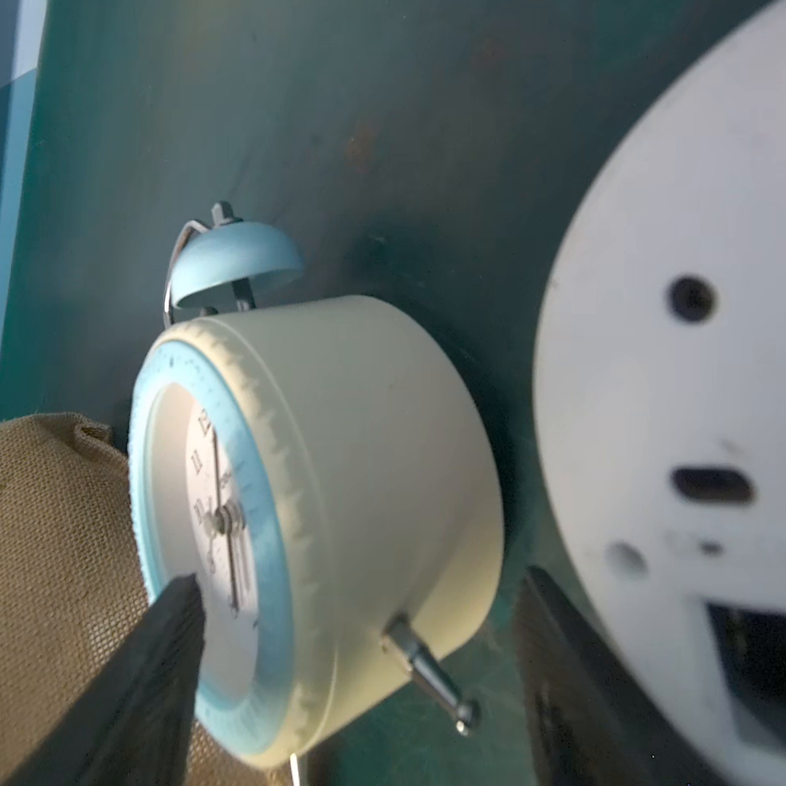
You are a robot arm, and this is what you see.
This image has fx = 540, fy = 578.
Operator: How much should the hand move in the plane normal to the approach direction to point right at the clock in inches?
Robot: 0.1 inches left, 0.8 inches up
